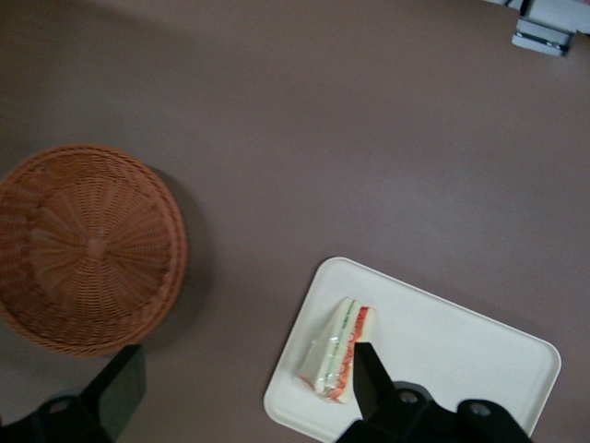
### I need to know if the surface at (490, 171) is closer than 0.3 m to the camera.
No.

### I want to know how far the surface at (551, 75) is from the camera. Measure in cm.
51.7

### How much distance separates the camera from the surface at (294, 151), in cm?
53.3

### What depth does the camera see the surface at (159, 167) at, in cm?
54.0

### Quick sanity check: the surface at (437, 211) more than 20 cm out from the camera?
Yes.

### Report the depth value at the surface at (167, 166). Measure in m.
0.540

